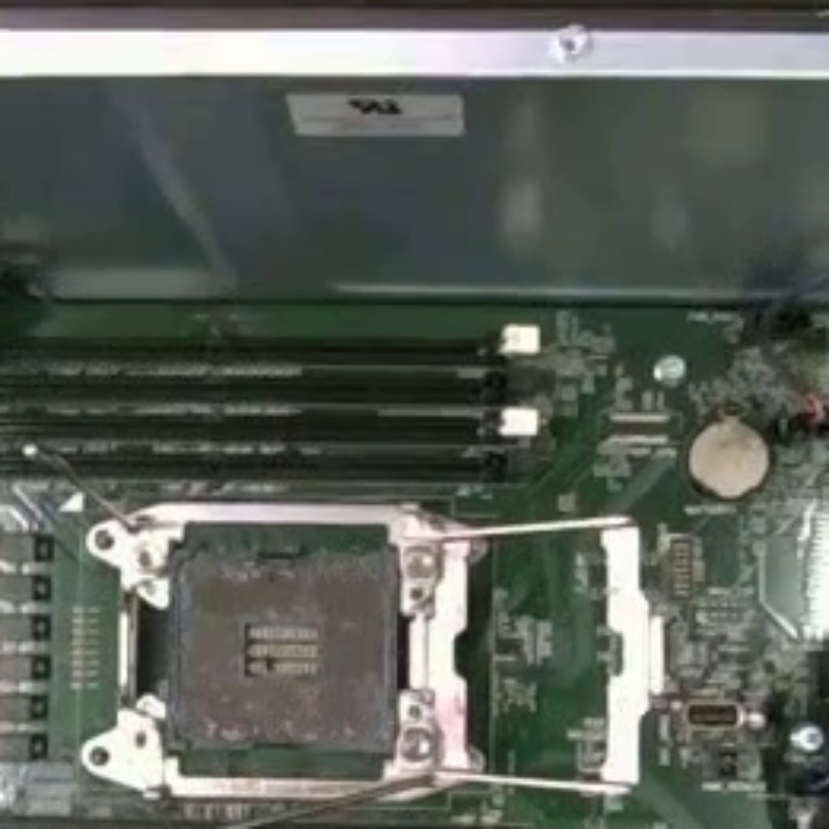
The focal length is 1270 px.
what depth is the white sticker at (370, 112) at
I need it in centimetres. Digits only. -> 21.9
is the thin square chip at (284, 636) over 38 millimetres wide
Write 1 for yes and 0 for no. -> 1
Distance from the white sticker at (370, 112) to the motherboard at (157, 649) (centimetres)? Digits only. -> 15.6
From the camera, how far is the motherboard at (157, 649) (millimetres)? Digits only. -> 325
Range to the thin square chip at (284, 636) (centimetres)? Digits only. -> 32.4
